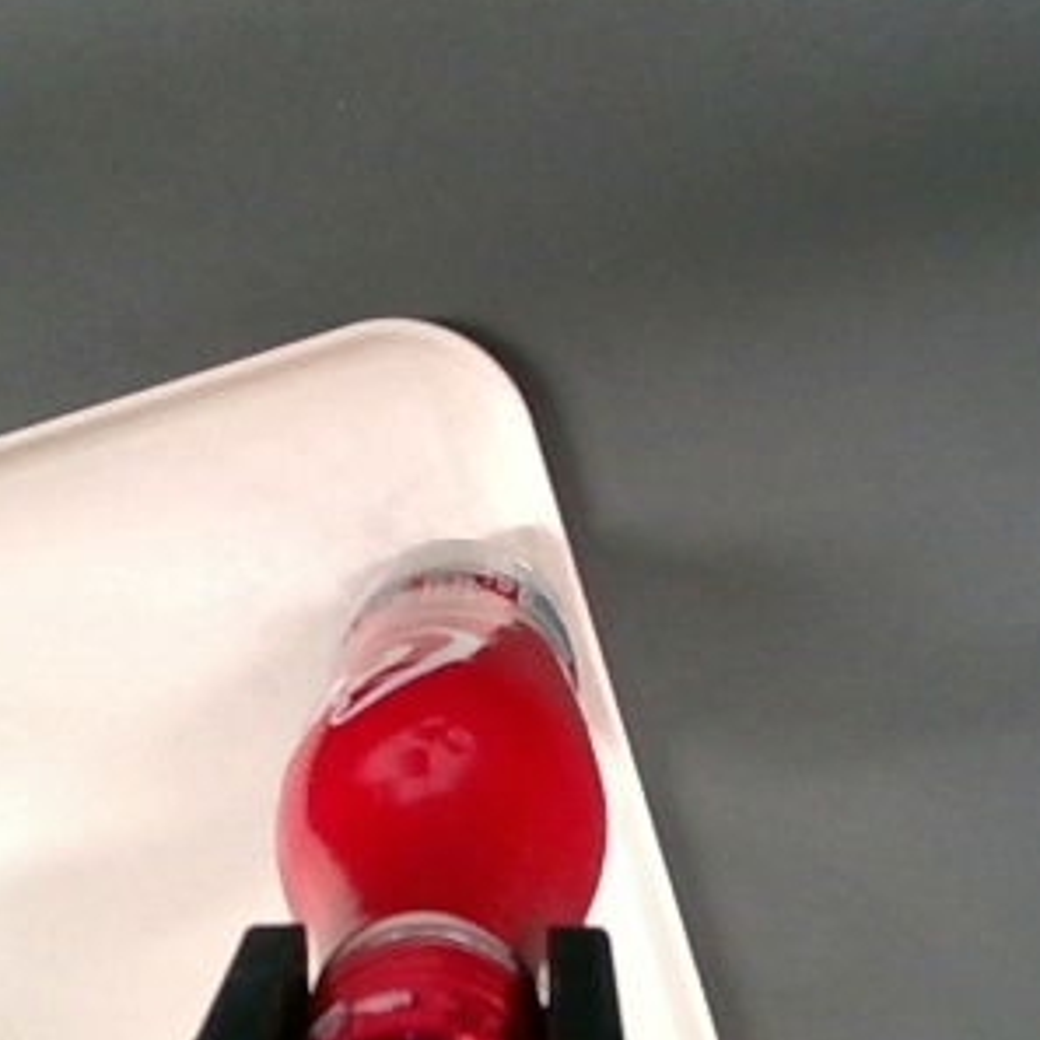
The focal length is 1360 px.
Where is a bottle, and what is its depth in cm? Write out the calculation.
Position in the image: (442, 835)
Endpoints: (288, 894), (590, 894)
Span in the image = 590 - 288 = 302 px
Real span ~ 4.1 cm
Distance from the camera = focal length * real span / span in the image = 1360 * 4.1 / 302 = 18.5 cm
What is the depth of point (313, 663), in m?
0.34
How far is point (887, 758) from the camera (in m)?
0.34
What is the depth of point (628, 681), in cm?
34.0
